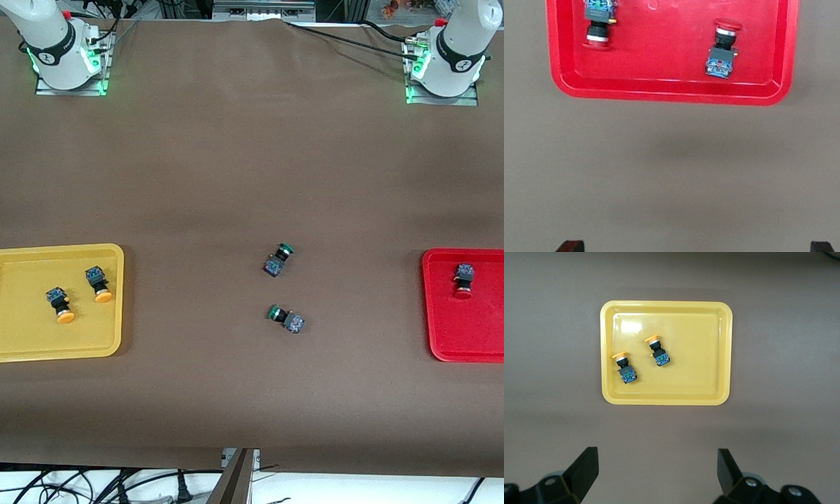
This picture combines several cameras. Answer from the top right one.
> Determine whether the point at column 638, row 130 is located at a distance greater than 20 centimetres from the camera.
yep
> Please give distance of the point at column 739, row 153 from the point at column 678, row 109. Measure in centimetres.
11.5 centimetres
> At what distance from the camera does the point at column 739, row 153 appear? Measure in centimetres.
58.0 centimetres
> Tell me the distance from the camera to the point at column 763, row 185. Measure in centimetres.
59.2 centimetres
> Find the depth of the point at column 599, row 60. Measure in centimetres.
56.2 centimetres
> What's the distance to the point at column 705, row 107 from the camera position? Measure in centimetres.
56.5 centimetres
